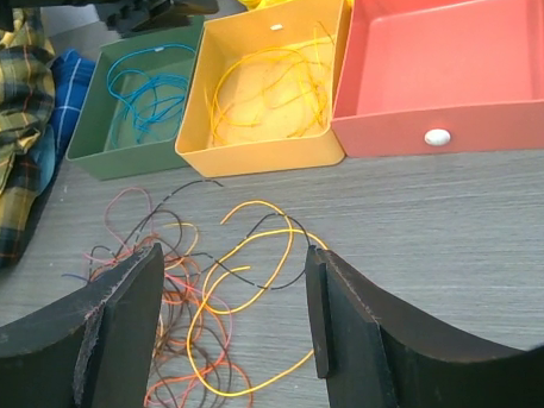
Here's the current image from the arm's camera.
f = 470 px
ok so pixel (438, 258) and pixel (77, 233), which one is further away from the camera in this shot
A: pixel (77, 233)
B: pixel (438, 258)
A
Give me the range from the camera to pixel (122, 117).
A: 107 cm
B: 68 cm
B
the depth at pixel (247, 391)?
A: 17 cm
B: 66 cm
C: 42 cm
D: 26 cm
C
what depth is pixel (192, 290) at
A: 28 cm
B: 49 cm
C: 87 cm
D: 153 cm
B
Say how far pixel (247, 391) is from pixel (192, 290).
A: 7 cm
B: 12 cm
B
